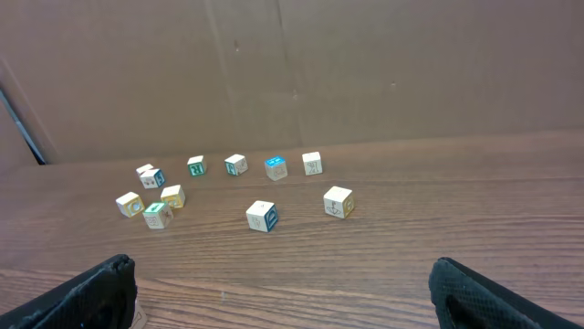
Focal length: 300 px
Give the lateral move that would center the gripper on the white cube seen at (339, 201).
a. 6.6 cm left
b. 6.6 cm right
b
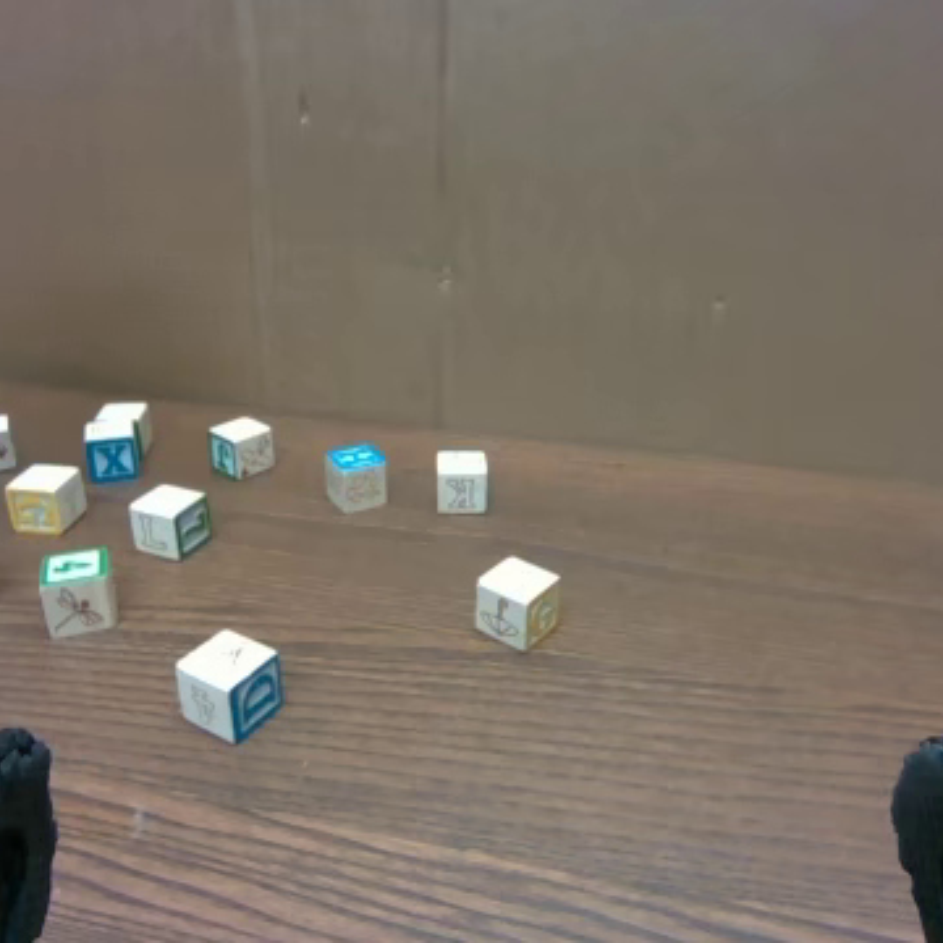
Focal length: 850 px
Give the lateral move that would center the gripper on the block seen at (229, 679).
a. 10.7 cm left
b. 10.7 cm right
a
